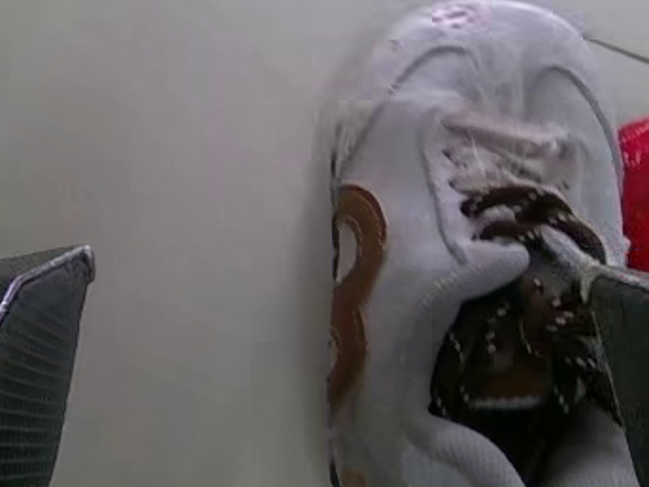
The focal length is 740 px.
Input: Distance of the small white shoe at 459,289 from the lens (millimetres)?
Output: 140 millimetres from the camera.
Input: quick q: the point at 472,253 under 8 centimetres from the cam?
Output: No.
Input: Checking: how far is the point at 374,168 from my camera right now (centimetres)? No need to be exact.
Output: The point at 374,168 sits about 17 centimetres away.
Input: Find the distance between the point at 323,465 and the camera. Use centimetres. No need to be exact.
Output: Depth: 18 centimetres.
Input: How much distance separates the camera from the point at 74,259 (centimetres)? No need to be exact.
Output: Looks like 9 centimetres.
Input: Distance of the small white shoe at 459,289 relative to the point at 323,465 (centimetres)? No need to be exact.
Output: It's about 6 centimetres.
